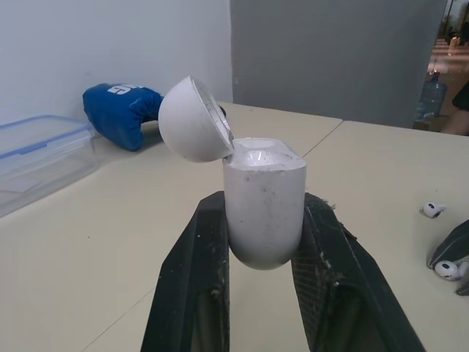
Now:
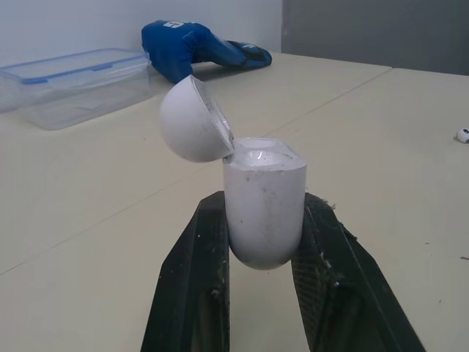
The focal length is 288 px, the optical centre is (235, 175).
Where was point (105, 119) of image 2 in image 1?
[41, 208]
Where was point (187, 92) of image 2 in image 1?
moved
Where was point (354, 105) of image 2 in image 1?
[317, 167]
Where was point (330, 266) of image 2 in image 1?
on the gripper
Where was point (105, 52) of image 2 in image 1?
[41, 123]
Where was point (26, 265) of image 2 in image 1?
out of view
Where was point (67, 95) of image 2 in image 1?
out of view
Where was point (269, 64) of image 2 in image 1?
hidden
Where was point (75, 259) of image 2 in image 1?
out of view
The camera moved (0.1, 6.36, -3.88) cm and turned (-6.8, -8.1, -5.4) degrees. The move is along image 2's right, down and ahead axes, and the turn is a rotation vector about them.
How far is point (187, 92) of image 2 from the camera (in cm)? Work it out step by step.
Match in image 1: it moved, so can't triangulate
Estimated depth ≈ 6.8 cm
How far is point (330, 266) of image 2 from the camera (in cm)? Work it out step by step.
Match in image 1: it moves with the camera, so can't triangulate
Estimated depth ≈ 6.0 cm
